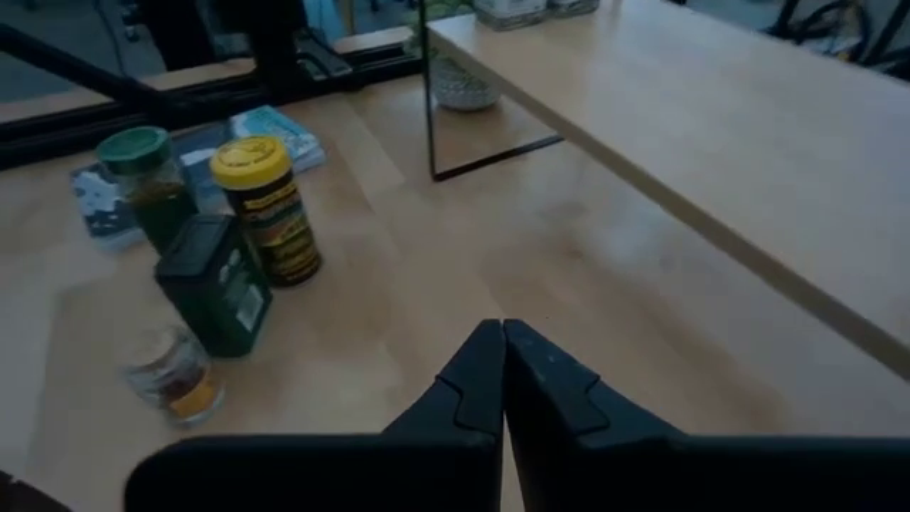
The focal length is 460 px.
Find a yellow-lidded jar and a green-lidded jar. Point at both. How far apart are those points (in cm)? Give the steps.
Yellow-lidded jar: pixel (250, 162), depth ≈ 29.2 cm
Green-lidded jar: pixel (137, 157), depth ≈ 30.2 cm
Difference in the image plane ≈ 8.1 cm
Depth difference = 30.2 - 29.2 = 1.0 cm
Straight-line distance = sqrt(difference in the image plane^2 + depth difference^2) = sqrt(8.1^2 + 1.0^2) = 8.2 cm
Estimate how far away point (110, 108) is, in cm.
52.4
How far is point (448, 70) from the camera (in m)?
0.52
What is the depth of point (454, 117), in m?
0.55
